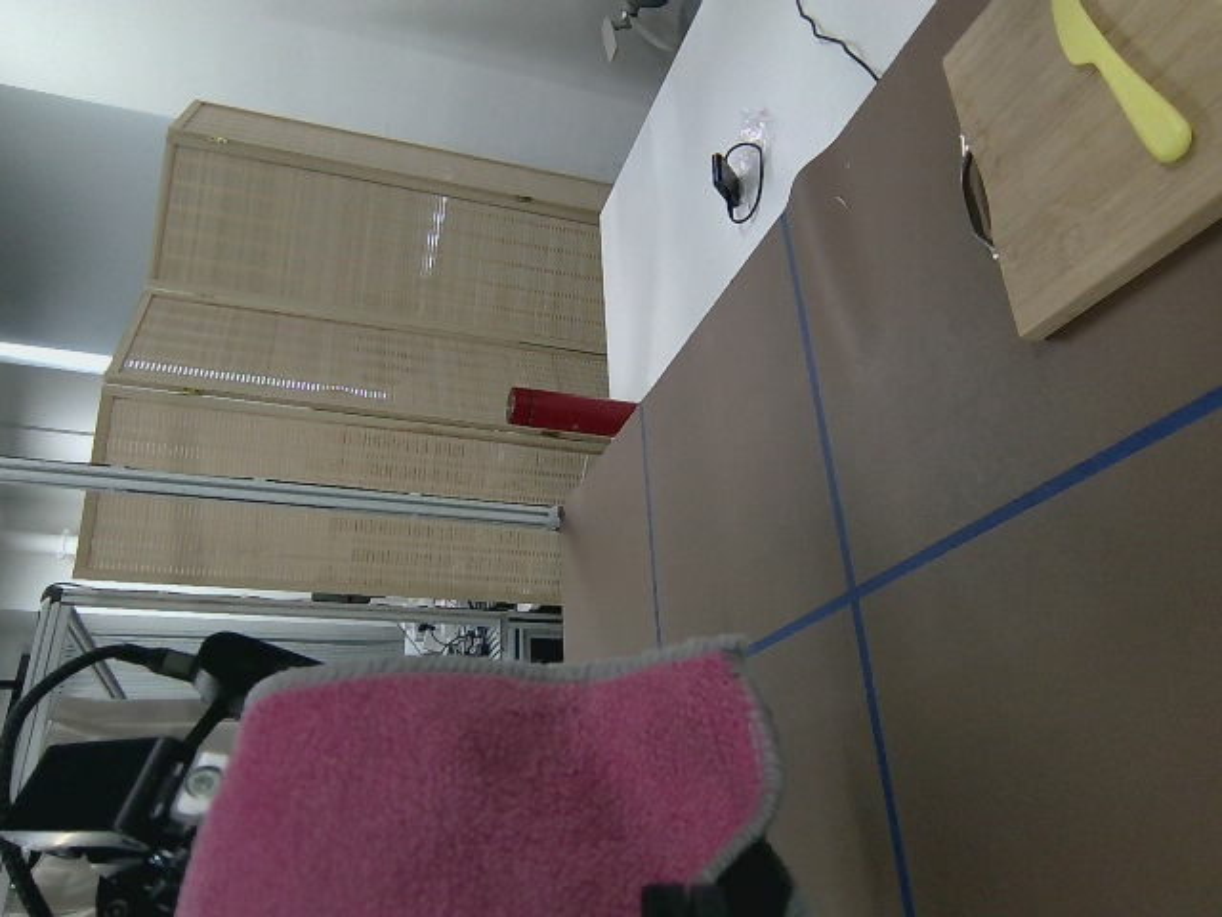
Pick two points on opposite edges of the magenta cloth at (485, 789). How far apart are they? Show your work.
Actual size ≈ 12.0 cm
Opposite edges: (214, 804), (778, 773)
Size in pixels = √((778 - 214)² + (804 - 773)²) = 565 px
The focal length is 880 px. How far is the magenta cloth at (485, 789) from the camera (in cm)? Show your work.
Depth = focal length · actual size / size in pixels = 880 · 12.0 / 565 = 18.7 cm
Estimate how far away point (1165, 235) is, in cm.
45.6
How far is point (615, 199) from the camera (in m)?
1.79
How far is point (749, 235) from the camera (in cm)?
119.0
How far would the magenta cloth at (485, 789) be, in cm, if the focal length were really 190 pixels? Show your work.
Depth = focal length · actual size / size in pixels = 190 · 12.0 / 565 = 4.0 cm
